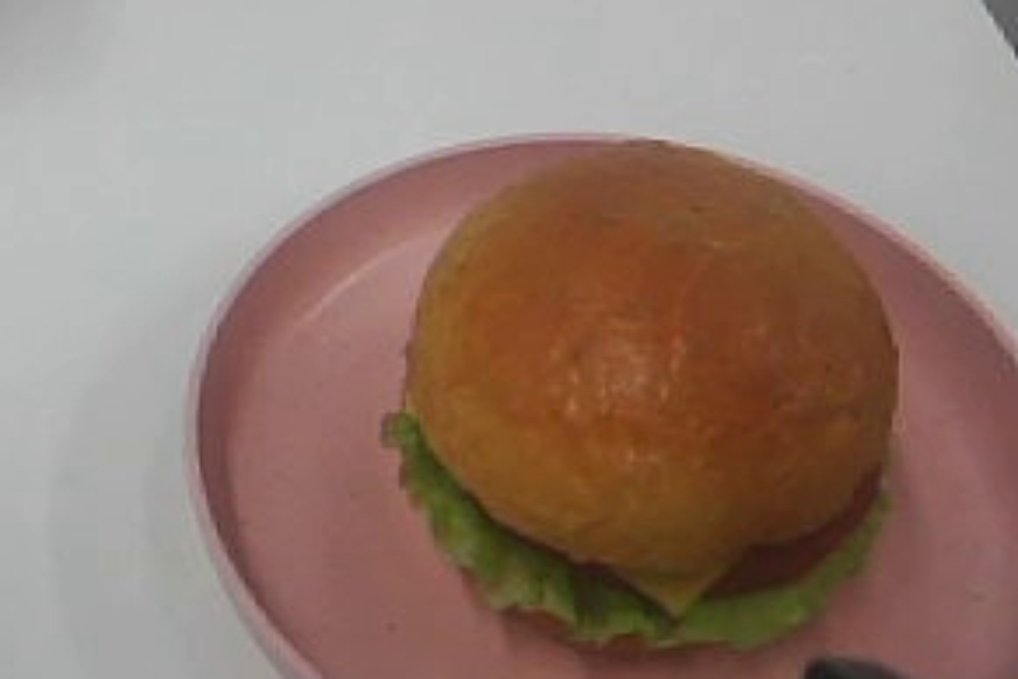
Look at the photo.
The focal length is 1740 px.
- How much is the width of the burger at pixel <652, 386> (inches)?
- 3.7 in
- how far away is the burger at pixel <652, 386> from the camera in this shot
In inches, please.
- 12.6 in
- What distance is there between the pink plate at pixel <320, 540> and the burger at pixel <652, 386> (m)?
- 0.110 m
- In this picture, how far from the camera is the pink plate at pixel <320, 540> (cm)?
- 40.5 cm
